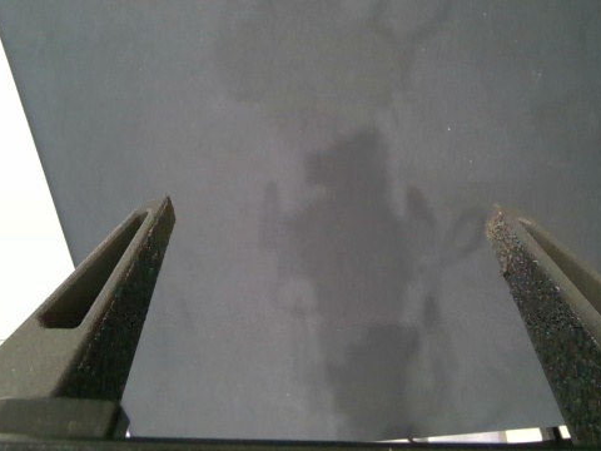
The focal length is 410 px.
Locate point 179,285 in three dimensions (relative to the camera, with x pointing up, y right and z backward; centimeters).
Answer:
(-5.0, -10.2, -34.3)

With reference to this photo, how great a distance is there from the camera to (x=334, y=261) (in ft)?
1.06

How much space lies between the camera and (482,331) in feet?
1.05

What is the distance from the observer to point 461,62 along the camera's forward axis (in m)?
0.28

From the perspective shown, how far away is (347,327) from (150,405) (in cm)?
19.9

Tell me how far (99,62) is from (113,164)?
0.257 feet

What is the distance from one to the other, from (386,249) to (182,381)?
8.52 inches

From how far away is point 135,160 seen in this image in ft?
1.06

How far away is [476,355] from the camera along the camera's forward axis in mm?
326

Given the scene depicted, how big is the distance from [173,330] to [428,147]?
0.26 metres

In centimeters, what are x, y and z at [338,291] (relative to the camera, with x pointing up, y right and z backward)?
(-5.3, 3.1, -32.8)

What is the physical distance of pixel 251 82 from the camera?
299 mm

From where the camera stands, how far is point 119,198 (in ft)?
1.09

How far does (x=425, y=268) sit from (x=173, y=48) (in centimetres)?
25.3

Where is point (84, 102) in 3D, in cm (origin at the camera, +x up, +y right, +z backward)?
(9.7, -17.0, -31.6)

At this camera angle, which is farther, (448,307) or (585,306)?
(448,307)

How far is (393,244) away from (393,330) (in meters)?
0.07

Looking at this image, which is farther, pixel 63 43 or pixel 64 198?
pixel 64 198

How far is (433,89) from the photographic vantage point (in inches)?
11.27

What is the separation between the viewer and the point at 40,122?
0.32 meters

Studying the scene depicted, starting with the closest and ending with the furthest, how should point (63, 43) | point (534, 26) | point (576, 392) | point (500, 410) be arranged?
point (576, 392) → point (534, 26) → point (63, 43) → point (500, 410)

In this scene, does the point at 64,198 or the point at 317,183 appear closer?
the point at 317,183

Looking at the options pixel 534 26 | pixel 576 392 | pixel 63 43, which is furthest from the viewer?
pixel 63 43
